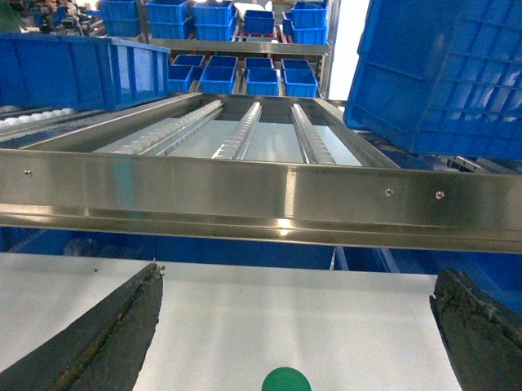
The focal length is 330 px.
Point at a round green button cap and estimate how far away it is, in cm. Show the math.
Position in the image: (285, 380)
Endpoints: (265, 378), (306, 378)
Apparent size = 306 − 265 = 41 px
Physical size ≈ 3.2 cm
Distance = focal length × physical size / apparent size = 330 × 3.2 / 41 = 25.8 cm
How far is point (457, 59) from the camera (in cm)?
37.9
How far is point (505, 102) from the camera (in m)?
0.417
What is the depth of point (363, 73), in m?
0.539
